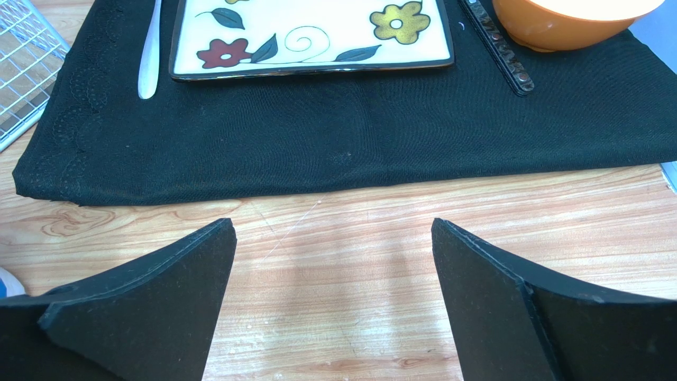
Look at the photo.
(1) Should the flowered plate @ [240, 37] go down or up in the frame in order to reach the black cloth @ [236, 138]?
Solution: down
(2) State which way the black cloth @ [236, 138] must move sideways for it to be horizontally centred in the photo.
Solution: right
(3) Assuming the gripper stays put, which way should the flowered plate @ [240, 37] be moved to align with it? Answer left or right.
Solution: right
